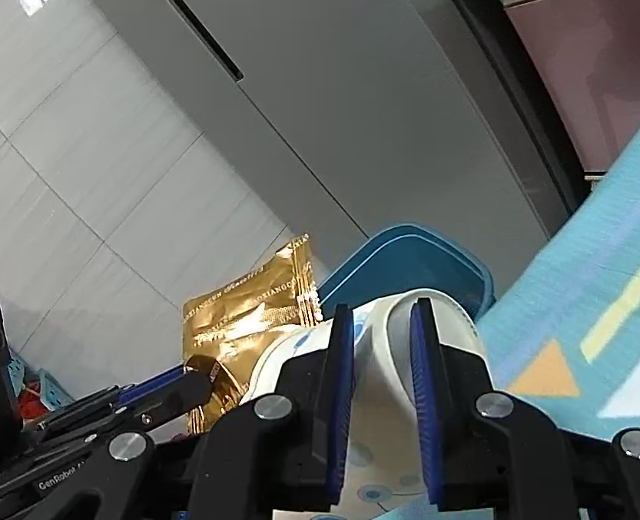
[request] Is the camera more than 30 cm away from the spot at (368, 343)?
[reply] No
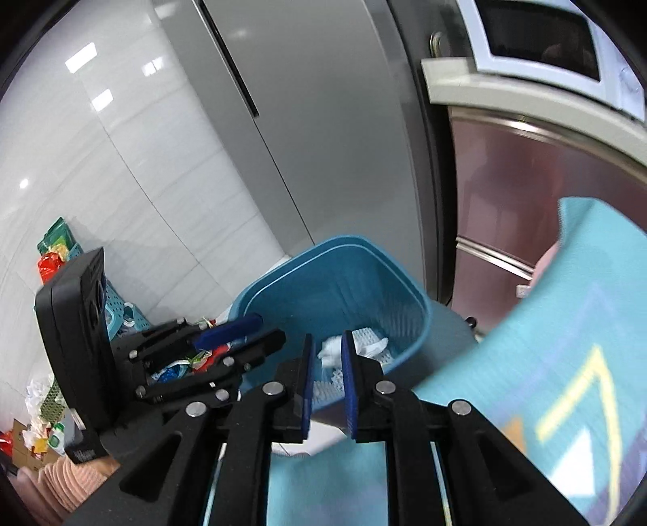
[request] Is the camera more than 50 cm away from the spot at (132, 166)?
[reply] Yes
